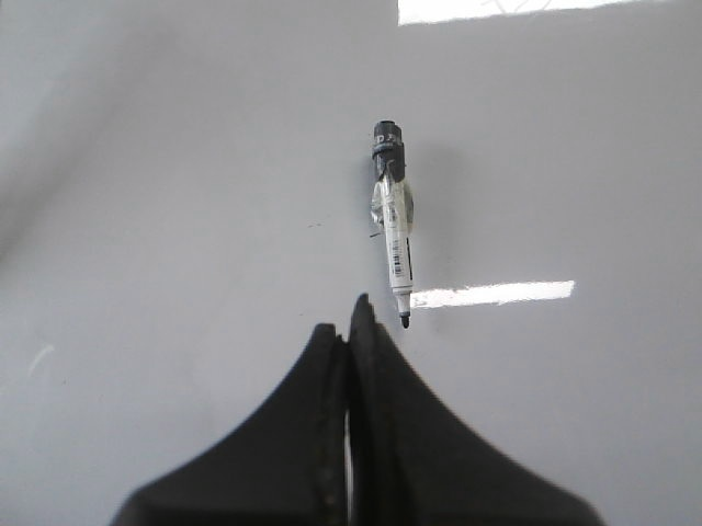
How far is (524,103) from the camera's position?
0.390 meters

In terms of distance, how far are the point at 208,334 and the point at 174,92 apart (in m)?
0.179

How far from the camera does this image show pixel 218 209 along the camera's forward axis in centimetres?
38.1

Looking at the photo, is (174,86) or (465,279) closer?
(465,279)

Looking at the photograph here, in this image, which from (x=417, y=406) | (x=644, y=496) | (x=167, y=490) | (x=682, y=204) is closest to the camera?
(x=167, y=490)

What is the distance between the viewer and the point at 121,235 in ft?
1.243

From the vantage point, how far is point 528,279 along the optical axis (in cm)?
36.6

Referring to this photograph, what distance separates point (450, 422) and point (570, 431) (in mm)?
309

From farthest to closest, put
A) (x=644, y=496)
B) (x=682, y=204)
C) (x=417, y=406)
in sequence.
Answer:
(x=682, y=204), (x=644, y=496), (x=417, y=406)

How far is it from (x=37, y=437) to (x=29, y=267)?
11.4cm

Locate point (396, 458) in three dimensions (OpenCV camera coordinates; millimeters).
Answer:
(6, 28, 70)

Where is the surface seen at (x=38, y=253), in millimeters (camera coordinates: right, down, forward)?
(-218, 10, 378)

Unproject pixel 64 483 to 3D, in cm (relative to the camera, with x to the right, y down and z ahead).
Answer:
(-18.5, 15.8, 34.8)

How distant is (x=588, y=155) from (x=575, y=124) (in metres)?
0.024

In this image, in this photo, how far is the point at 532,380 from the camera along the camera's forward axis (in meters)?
0.353

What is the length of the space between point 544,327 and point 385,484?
31.4 cm

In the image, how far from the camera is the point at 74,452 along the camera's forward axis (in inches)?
13.86

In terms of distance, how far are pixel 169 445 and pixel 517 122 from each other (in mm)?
324

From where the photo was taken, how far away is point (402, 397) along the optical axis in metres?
0.088

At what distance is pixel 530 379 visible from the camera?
353 mm

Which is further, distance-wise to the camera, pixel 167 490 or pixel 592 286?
pixel 592 286

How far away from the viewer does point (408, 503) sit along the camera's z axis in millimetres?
61

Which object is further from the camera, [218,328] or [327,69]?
[327,69]
